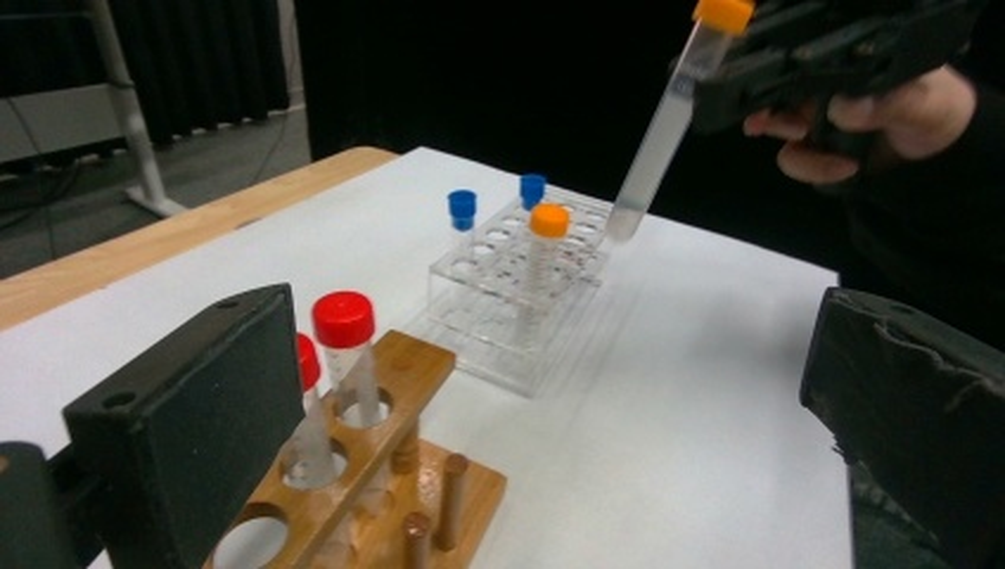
Measured across, the red cap at (344,309) comes to 0.019 m.
The distance of the red cap at (344,309) from the blue cap at (532,181) is about 0.180 m.
Of the two, the red cap at (344,309) and the blue cap at (532,181), the farther is the blue cap.
